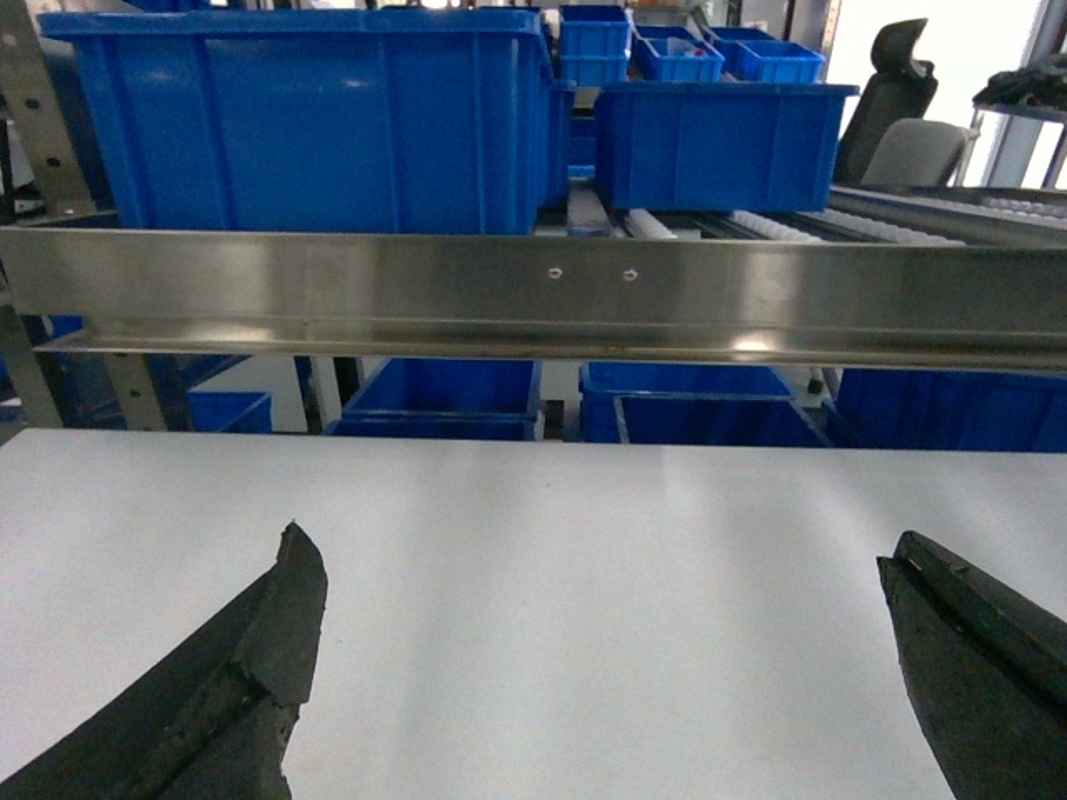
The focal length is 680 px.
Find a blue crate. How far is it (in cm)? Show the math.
Pixel: (679, 145)
Opposite edges: (597, 145), (835, 148)
Apparent span = sqrt((835 - 597)^2 + (148 - 145)^2) = 238 px
Physical span ≈ 33.2 cm
Distance = focal length * physical span / apparent span = 680 * 33.2 / 238 = 94.9 cm
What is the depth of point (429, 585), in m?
0.458
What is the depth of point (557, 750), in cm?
35.8
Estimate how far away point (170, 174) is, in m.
0.523
